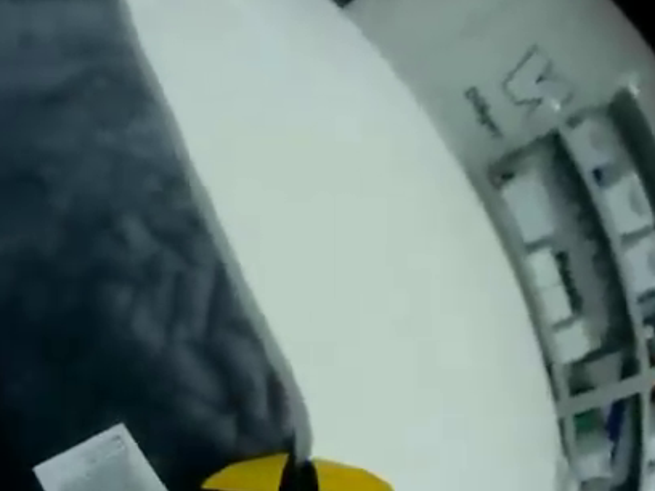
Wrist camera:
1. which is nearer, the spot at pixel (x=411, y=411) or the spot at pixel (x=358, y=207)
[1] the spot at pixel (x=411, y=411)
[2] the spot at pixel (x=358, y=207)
[1]
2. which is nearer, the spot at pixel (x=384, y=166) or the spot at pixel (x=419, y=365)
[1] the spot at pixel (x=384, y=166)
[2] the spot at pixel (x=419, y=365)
[2]
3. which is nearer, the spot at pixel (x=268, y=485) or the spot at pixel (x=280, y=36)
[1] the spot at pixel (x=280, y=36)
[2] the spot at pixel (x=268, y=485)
[2]
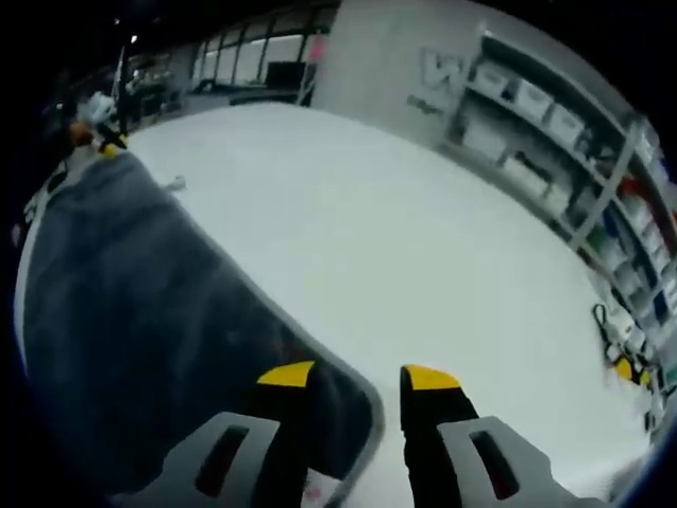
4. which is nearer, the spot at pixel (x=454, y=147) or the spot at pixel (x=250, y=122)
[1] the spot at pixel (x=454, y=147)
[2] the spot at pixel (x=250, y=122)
[2]
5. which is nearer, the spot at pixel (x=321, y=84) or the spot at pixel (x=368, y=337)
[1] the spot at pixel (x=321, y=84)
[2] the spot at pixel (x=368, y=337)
[2]
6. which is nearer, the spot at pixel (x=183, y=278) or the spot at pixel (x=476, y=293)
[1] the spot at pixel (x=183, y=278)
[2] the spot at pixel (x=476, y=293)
[1]
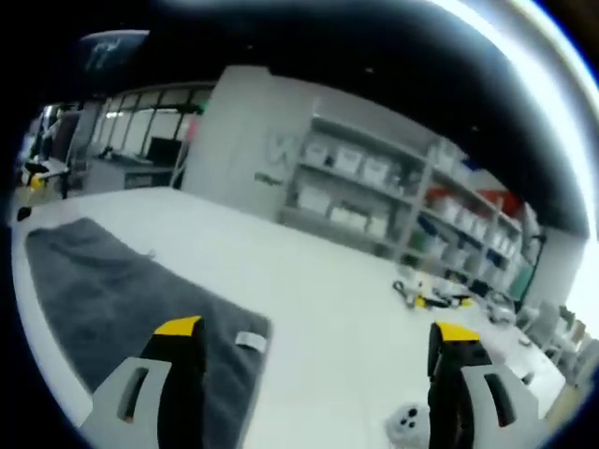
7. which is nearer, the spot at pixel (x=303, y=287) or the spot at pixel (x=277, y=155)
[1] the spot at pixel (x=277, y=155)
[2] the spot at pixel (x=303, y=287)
[2]
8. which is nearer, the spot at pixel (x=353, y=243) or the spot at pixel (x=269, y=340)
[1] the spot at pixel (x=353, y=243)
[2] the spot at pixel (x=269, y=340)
[2]
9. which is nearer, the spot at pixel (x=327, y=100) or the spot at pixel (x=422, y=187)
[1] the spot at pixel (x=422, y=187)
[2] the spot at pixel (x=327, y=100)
[1]
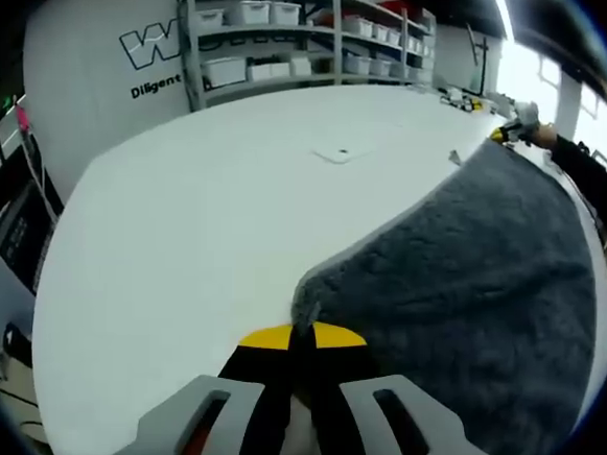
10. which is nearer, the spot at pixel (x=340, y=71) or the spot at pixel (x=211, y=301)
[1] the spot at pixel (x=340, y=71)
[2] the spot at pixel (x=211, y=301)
[2]
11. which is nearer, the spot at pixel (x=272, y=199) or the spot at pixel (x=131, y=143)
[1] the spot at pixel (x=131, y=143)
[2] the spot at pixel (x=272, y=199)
[2]
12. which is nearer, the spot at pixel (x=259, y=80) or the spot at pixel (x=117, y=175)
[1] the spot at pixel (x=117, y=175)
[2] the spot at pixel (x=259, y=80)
[1]
